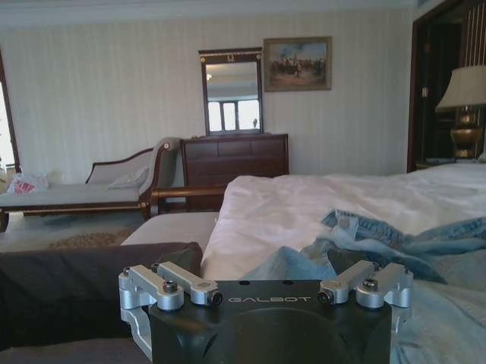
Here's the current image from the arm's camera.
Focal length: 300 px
1. How far from the camera would you say the painting seen at (298,62) is?
353 centimeters
2. What's the actual width across the painting seen at (298,62)?
78 centimeters
